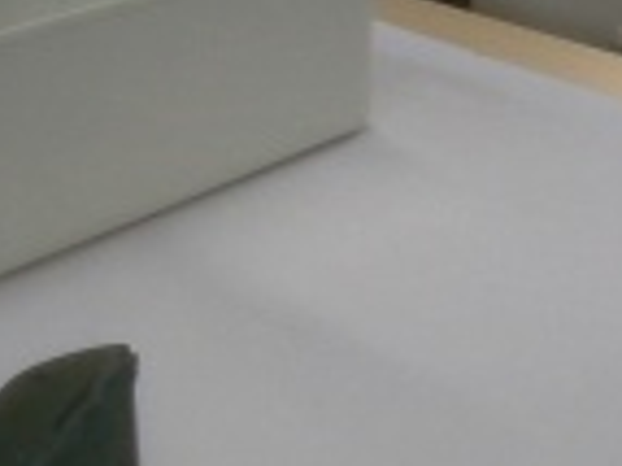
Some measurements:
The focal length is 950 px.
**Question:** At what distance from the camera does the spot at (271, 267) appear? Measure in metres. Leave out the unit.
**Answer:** 0.374

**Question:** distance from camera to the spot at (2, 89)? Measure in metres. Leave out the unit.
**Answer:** 0.351

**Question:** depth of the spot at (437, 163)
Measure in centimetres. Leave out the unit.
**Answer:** 43.7

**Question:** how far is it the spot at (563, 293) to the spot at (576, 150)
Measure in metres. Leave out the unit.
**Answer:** 0.118

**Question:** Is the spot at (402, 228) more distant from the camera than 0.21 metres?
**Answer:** yes

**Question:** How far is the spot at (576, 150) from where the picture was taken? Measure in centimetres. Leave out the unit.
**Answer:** 43.9

